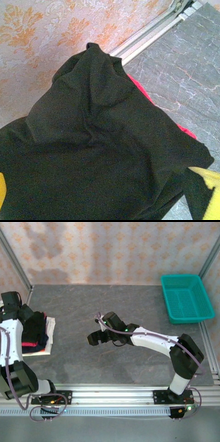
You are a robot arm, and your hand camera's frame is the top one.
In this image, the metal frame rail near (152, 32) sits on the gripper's right.
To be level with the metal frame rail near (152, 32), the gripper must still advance 35.2 centimetres.
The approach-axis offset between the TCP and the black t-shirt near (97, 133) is 9.3 centimetres.
